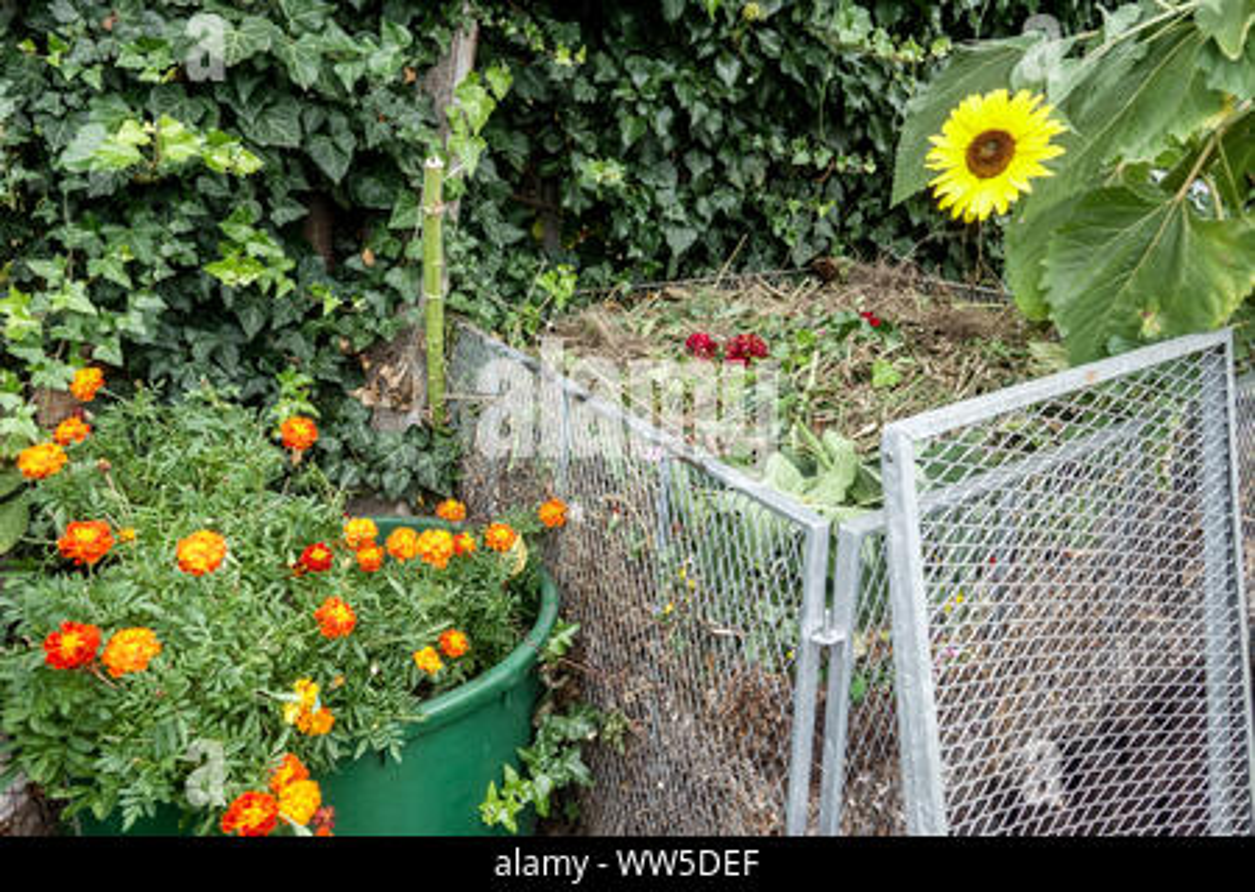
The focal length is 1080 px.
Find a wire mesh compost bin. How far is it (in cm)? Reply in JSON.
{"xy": [662, 600], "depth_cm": 163.5}
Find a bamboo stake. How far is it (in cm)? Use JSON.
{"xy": [433, 285], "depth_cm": 219.4}
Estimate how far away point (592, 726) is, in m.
1.842
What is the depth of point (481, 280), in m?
2.352
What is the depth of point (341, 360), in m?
2.283
